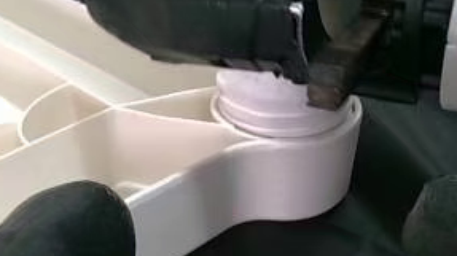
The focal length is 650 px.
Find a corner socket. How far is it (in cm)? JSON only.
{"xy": [287, 120], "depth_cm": 20.0}
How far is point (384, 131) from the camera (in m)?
0.270
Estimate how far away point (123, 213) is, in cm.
10.2
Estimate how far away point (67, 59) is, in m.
0.319
